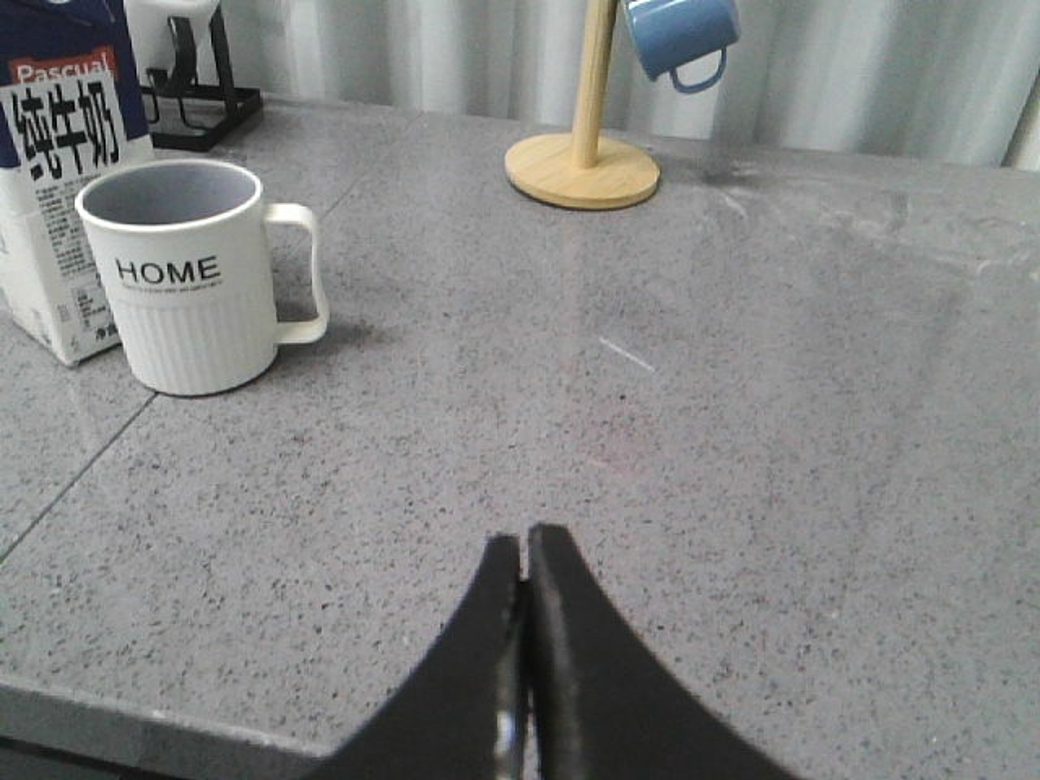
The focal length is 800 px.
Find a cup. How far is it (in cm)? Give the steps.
Location: (189, 275)
Edge pixels: (178, 160), (251, 377)
Span in the image = √((251 - 178)² + (377 - 160)²) = 229 px
True span ≈ 11.5 cm
Depth = focal length · true span / span in the image = 800 · 11.5 / 229 = 40.2 cm
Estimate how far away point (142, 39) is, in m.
0.615
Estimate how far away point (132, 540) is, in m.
0.337
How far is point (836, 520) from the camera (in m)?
0.361
